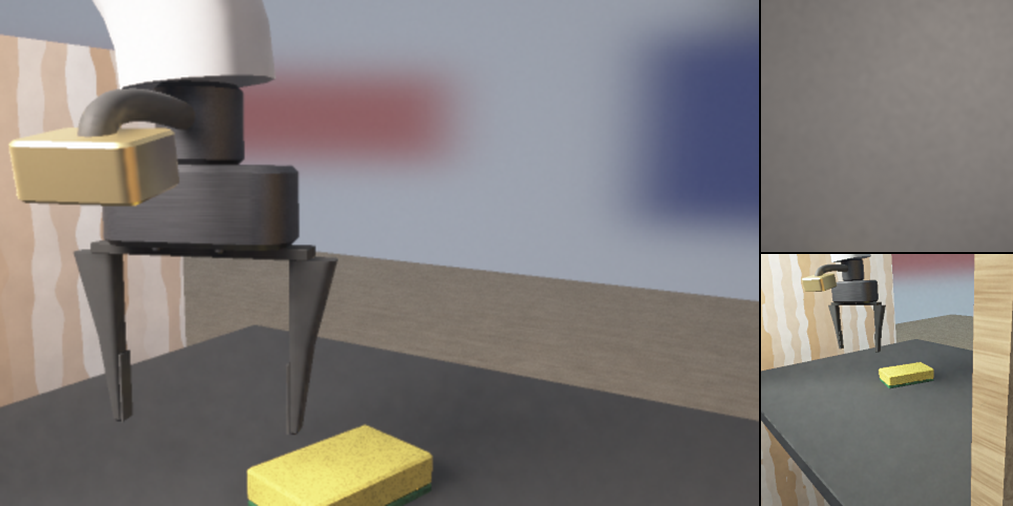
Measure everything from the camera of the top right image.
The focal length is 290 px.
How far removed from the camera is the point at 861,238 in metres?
0.228

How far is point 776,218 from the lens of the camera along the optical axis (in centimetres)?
22.4

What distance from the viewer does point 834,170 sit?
0.734ft

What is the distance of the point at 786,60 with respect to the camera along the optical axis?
218 millimetres

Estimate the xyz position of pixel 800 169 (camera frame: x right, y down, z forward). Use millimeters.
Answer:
(-68, 35, 223)

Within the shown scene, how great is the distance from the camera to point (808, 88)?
0.220m

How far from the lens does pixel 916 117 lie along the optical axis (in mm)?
224

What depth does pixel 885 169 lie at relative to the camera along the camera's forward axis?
0.225 metres

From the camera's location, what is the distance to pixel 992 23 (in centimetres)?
22.2

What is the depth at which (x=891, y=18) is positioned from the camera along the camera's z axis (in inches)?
8.63
